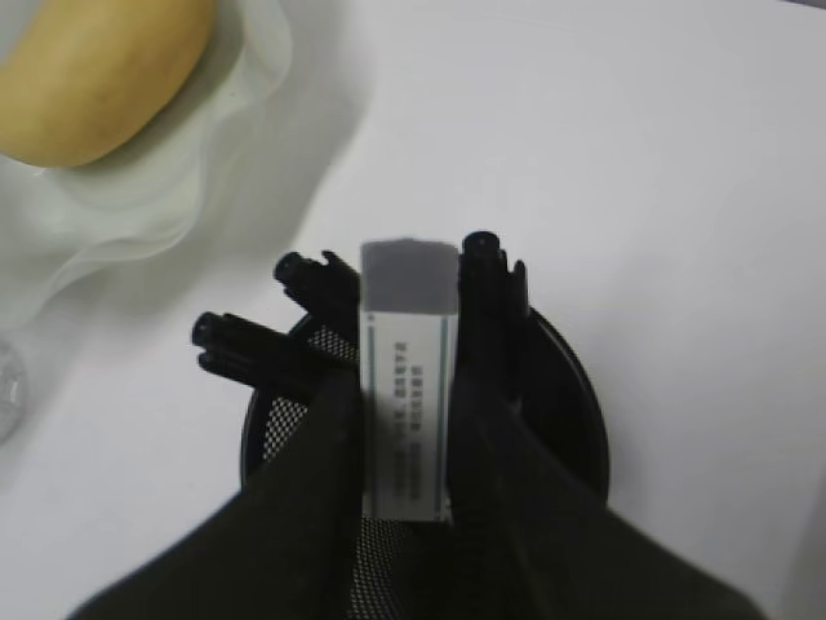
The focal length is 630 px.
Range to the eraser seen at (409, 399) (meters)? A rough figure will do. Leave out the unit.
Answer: 0.11
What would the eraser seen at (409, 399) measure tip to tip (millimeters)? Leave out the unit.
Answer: 51
